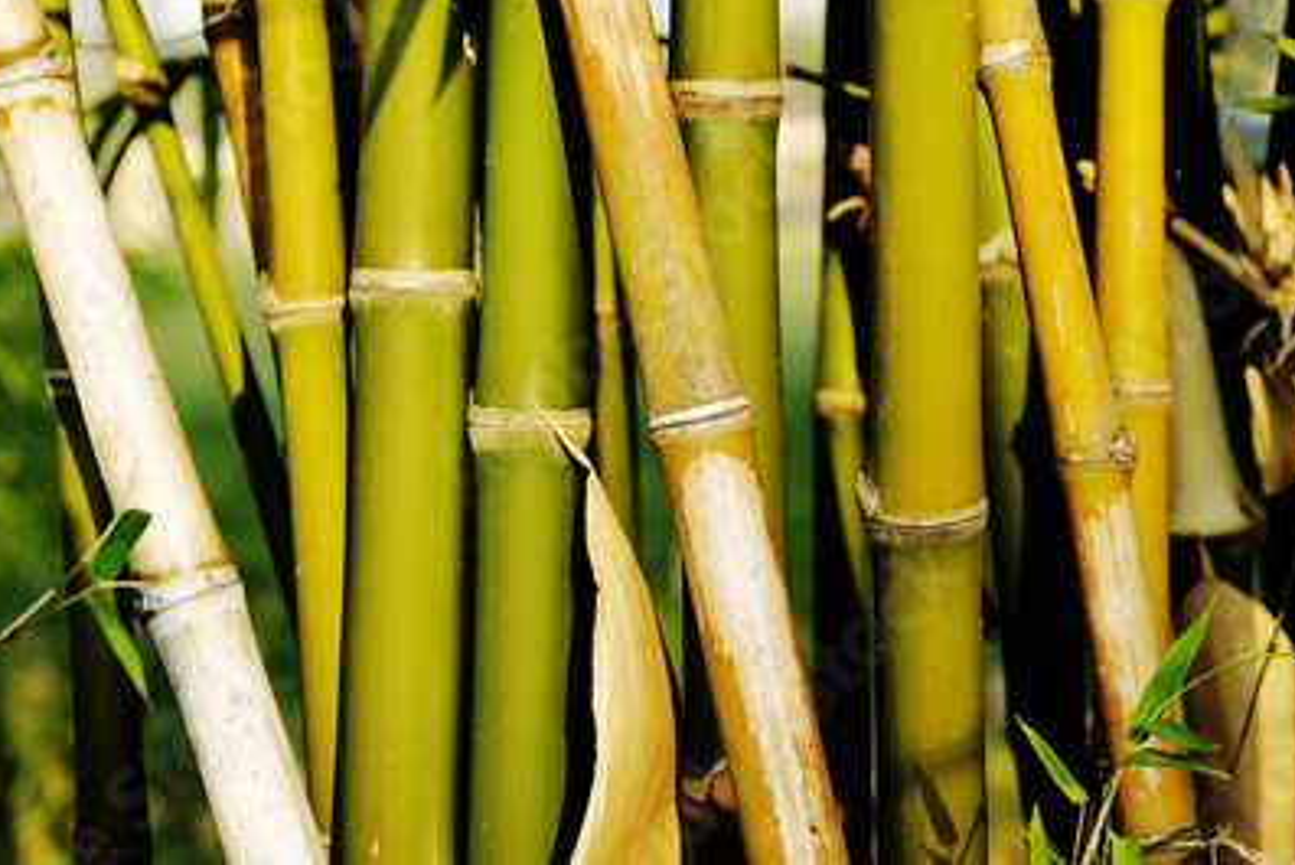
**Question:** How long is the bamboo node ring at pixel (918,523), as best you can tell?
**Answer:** 6.0 centimeters

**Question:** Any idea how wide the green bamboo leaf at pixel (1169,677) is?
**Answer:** 1.3 centimeters

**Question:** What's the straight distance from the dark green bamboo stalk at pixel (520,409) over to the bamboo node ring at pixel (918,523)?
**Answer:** 20.3 centimeters

